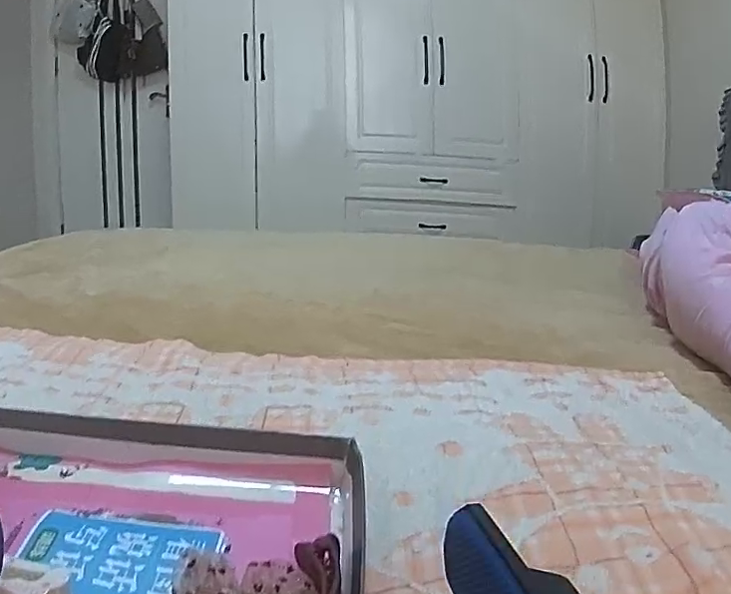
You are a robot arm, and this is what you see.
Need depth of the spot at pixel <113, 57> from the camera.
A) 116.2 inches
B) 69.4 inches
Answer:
A) 116.2 inches
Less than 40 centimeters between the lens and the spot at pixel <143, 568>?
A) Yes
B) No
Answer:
A) Yes
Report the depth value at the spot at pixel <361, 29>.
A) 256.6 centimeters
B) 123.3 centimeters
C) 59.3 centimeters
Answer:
A) 256.6 centimeters
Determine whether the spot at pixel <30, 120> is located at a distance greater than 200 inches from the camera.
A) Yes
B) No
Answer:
B) No
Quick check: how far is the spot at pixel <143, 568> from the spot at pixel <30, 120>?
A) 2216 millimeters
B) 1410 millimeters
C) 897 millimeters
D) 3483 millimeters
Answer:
D) 3483 millimeters
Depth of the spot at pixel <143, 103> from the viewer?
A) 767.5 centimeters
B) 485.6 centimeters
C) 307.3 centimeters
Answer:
C) 307.3 centimeters
